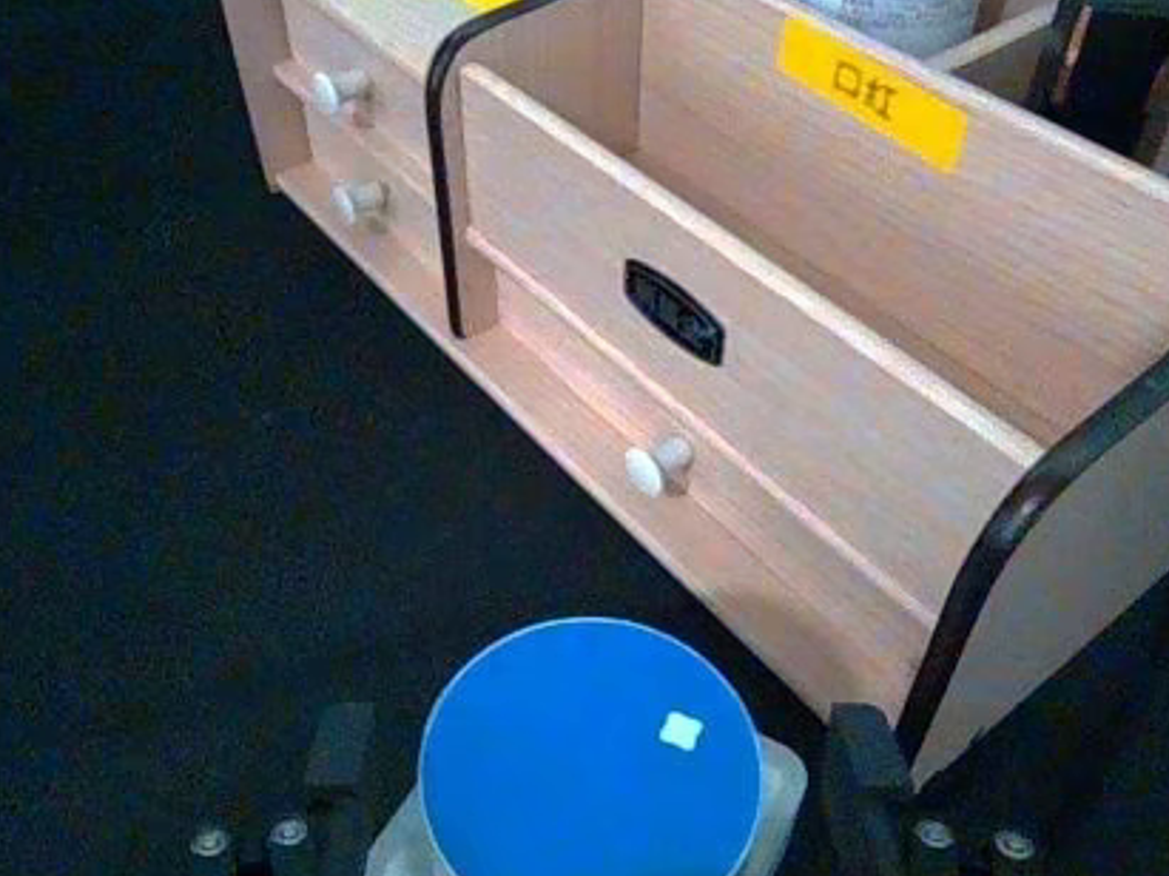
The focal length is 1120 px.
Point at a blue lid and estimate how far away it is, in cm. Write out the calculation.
Pixel: (593, 755)
Opposite edges: (422, 780), (760, 780)
Size in the image = 760 - 422 = 338 px
Real size ≈ 5.1 cm
Depth = focal length * real size / size in the image = 1120 * 5.1 / 338 = 16.9 cm
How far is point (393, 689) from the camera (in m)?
0.25
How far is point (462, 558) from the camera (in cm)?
27.2
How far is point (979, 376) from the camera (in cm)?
24.6
